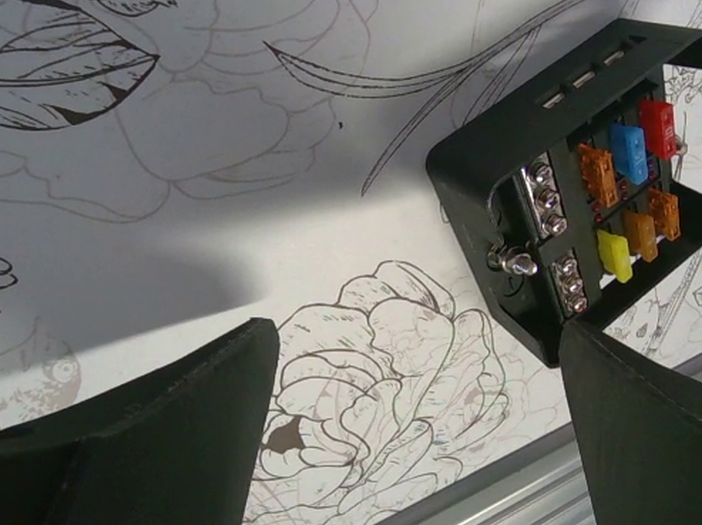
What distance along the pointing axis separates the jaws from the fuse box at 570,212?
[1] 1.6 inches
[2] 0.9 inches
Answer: 1
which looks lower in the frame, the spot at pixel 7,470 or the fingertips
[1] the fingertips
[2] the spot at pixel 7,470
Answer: 2
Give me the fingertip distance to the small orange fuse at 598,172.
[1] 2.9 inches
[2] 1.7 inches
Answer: 1
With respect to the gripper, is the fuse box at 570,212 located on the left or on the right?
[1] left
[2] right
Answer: 2
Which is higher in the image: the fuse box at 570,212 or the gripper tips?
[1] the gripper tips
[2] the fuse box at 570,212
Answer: 2
